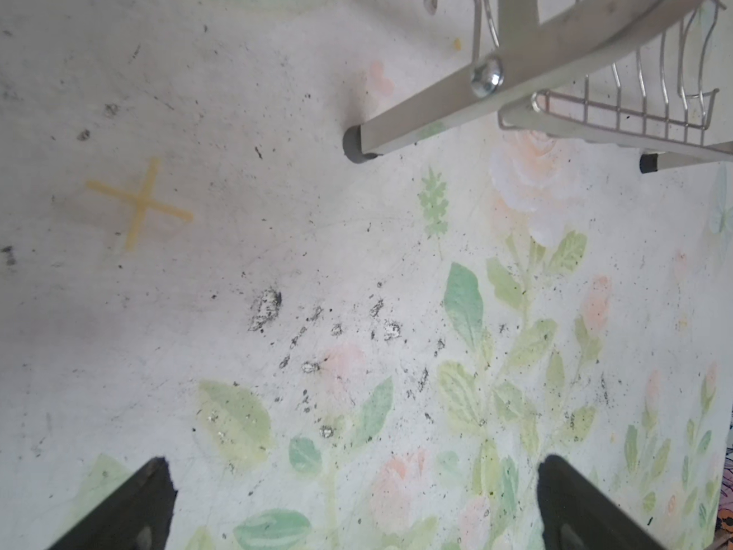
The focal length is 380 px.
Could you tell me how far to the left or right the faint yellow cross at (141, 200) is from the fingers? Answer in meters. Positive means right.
-0.077

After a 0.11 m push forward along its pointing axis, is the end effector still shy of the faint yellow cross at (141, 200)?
nope

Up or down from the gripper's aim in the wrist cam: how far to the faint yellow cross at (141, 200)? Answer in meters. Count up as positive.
0.048

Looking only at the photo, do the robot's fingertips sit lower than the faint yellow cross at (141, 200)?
yep

